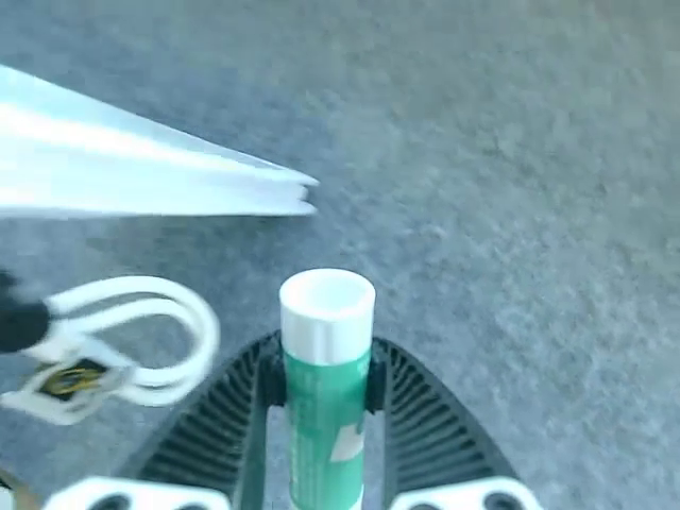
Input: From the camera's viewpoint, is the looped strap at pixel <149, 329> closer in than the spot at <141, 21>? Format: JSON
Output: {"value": true}
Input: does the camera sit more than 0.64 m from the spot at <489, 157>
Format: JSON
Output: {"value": false}
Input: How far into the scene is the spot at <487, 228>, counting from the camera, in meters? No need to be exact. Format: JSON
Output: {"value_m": 0.27}
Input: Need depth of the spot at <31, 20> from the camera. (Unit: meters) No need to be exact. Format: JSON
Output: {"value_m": 0.35}
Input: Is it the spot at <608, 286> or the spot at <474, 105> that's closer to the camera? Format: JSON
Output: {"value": "spot at <608, 286>"}
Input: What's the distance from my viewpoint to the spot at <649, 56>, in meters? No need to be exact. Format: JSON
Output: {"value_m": 0.30}
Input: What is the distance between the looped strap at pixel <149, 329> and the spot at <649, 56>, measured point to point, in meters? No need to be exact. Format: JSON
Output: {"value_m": 0.35}
